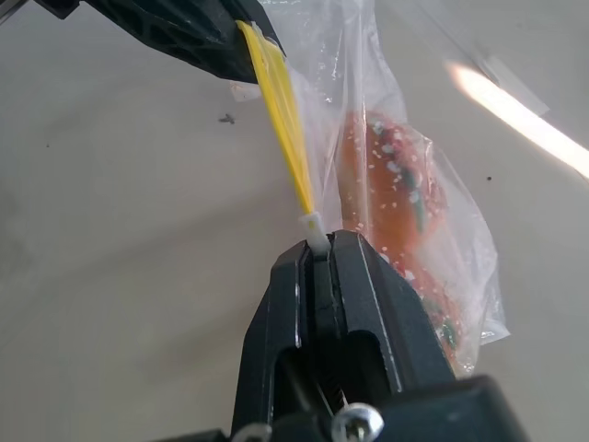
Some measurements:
point x=244, y=368 distance from viewpoint: 63 mm.
point x=190, y=22 distance from viewpoint: 115 mm.
the snacks at x=395, y=184 distance from viewpoint: 141 mm.
